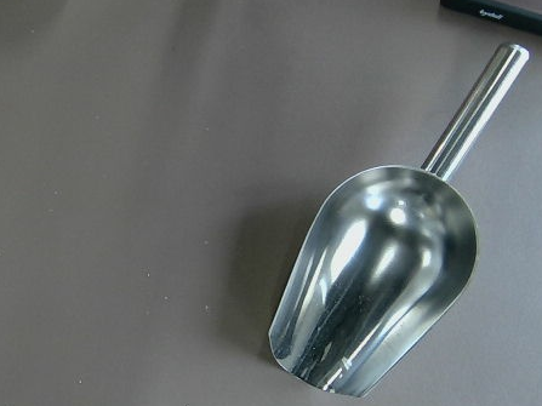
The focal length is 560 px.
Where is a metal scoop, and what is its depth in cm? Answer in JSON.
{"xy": [389, 247], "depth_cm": 35.2}
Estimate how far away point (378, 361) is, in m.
0.341
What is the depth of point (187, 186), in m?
0.376
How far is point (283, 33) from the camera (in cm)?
39.3
